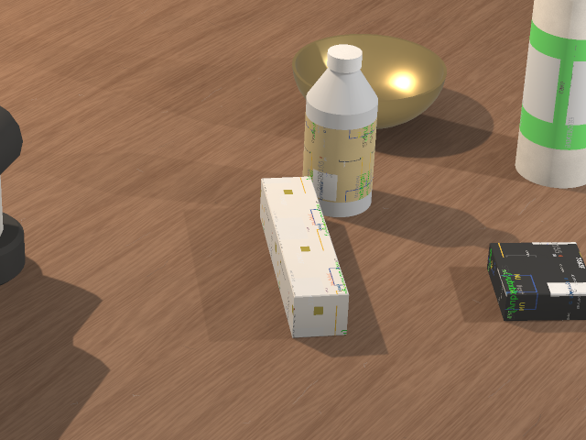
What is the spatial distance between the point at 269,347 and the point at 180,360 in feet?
0.24

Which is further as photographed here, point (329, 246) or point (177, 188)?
point (177, 188)

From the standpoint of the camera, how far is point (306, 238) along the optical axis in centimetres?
149.5

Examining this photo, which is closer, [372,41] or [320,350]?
[320,350]

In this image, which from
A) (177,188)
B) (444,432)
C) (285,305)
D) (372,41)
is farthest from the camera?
(372,41)

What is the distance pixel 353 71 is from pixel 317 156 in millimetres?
84

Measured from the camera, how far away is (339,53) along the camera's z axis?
61.15 inches

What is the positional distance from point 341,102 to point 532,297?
0.24m

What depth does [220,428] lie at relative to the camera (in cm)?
133.5

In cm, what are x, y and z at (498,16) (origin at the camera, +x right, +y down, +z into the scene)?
(22.6, -22.3, 199.0)

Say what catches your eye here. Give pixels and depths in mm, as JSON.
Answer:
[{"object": "bottle", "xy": [341, 135], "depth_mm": 1562}, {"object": "box", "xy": [303, 258], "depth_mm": 1469}]

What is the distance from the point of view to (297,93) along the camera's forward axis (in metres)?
1.81

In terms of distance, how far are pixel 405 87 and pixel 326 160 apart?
25.3 centimetres

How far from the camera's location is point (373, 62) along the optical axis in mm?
1821

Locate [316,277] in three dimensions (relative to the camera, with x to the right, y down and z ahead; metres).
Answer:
(0.019, 0.046, 1.444)

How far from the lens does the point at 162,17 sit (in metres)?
1.95

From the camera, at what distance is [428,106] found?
1.73 meters

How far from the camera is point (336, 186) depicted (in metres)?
1.59
